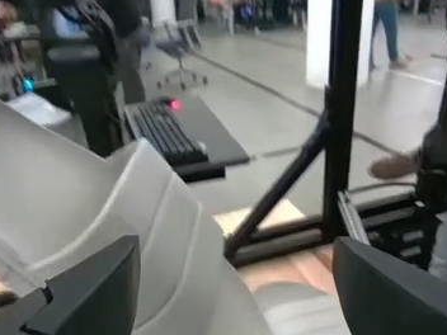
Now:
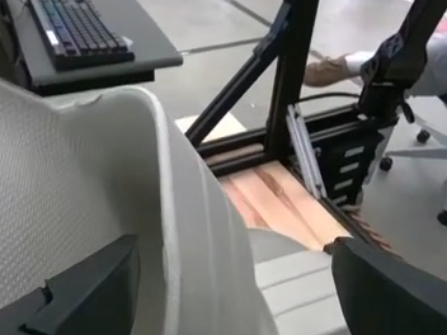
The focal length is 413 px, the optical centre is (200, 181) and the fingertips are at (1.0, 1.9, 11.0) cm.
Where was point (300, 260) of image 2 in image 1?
[323, 301]
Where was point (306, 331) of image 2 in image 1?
out of view
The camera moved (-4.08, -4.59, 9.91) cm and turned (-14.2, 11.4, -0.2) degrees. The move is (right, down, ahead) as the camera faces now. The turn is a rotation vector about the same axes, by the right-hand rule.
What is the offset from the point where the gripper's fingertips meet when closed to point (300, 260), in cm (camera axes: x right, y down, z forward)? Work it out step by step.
Match in image 1: (323, 301)
Lens distortion: small
Without the rotation = (323, 301) rotated by (14.2, -11.4, 0.2) degrees = (234, 193)
Parallax in y = 193 − 260 = -67 px
Pixels from centre = 193 − 181 = 12 px
Depth = (focal length × move down − pixels from centre × move ahead) ÷ parallax = (413 × (-4.59) − 12 × 9.91) ÷ (-67) = (-1895.67 − 118.92) ÷ (-67) = -2014.59 ÷ (-67) = 30.1 cm
Right of the camera = (x − centre x) × depth ÷ focal length = (300 − 200) × 30.1 ÷ 413 = 7.3 cm
Down from the camera = (y − centre y) × depth ÷ focal length = (260 − 181) × 30.1 ÷ 413 = 5.8 cm
From the fingertips = (right, down, depth) − fingertips = (7.3, 5.8, 30.1) − (1.0, 1.9, 11.0) = (6.3, 3.9, 19.1) cm
If I closed now, would that point be between the fingertips? no
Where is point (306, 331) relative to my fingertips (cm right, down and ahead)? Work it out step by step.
Match in image 1: out of view, so can't triangulate
Depth ≈ 25.1 cm
Right of the camera = (x − centre x) × depth ÷ focal length = (306 − 200) × 25.1 ÷ 413 = 6.4 cm
Down from the camera = (y − centre y) × depth ÷ focal length = (331 − 181) × 25.1 ÷ 413 = 9.1 cm
From the fingertips = (right, down, depth) − fingertips = (6.4, 9.1, 25.1) − (1.0, 1.9, 11.0) = (5.4, 7.2, 14.1) cm
If I closed now, would that point be between the fingertips? no
